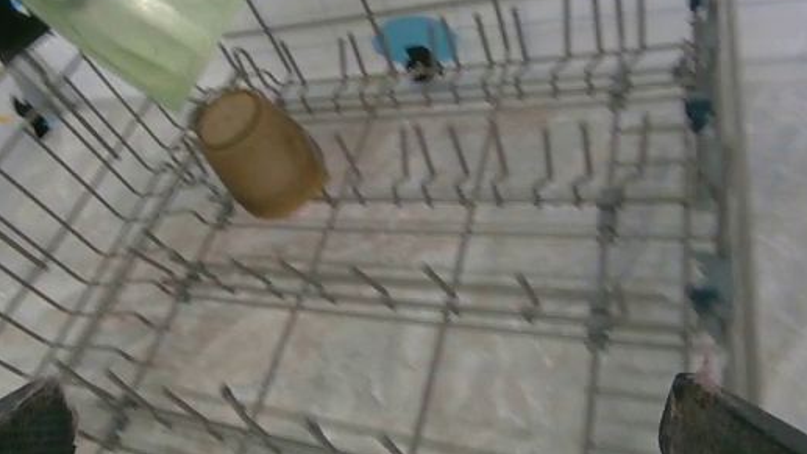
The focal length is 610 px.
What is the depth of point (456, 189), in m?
0.478
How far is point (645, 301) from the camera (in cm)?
36.8
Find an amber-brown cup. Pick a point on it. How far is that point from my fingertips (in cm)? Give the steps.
Where the fingertips would meet: at (365, 409), depth ≈ 9.5 cm
Amber-brown cup: at (264, 158), depth ≈ 40.3 cm
Ahead = object depth − fingertip depth = 40.3 − 9.5 = 30.8 cm
Right of the fingertips ≈ -6.0 cm
Down from the fingertips ≈ -5.3 cm
Straight-line distance = √(ahead² + right² + down²) = √(30.8² + (-6.0)² + (-5.3)²) = 31.8 cm
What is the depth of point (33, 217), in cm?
70.3
